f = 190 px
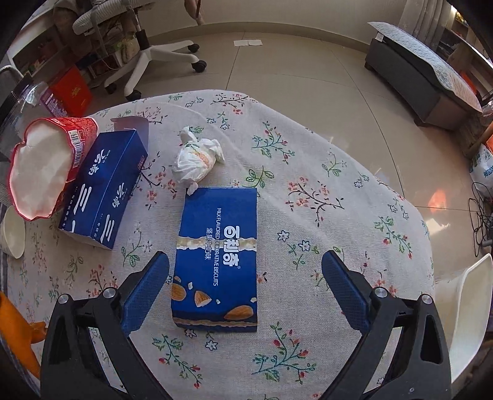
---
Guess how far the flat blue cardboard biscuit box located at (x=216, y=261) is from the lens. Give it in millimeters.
~114 mm
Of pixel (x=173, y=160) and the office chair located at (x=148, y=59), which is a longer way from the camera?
The office chair located at (x=148, y=59)
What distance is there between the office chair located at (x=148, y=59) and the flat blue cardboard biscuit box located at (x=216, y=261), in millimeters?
~981 mm
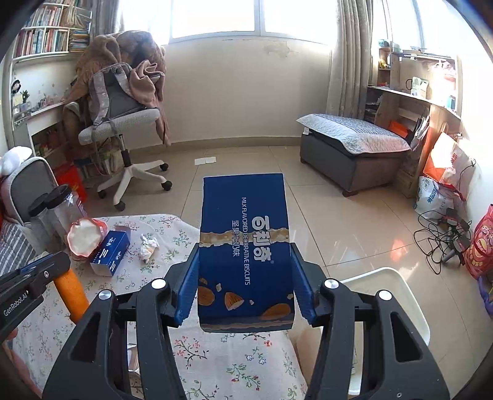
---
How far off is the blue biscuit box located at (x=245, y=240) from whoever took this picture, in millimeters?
~106 mm
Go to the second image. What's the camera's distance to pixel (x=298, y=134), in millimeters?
~1693 mm
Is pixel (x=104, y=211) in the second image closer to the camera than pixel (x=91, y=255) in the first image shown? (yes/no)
No
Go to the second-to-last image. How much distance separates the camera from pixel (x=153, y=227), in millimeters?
~143 mm
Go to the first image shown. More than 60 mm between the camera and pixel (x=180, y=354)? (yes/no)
Yes
